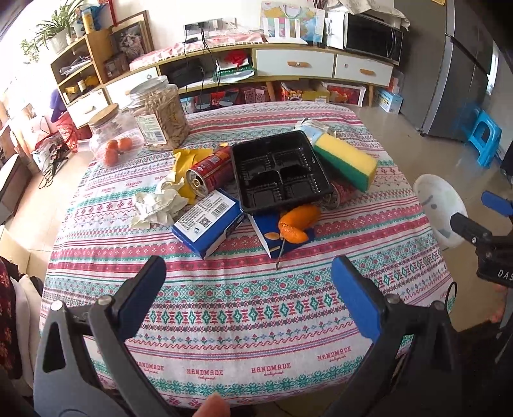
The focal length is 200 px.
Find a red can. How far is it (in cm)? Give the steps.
Location: (210, 175)
Endpoints: (203, 159), (222, 186)
Apparent span = √((222 − 203)² + (186 − 159)²) = 33 px
Actual span ≈ 4.7 cm
Depth = focal length × actual span / apparent span = 200 × 4.7 / 33 = 28.5 cm
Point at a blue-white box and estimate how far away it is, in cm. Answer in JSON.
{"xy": [208, 223], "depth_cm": 24.4}
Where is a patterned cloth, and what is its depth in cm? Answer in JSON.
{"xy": [244, 308], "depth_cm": 20.1}
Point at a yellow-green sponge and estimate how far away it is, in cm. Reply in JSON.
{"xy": [346, 160], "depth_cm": 21.8}
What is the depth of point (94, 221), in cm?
29.1
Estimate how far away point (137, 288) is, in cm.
7.5
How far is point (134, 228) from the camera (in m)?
0.27
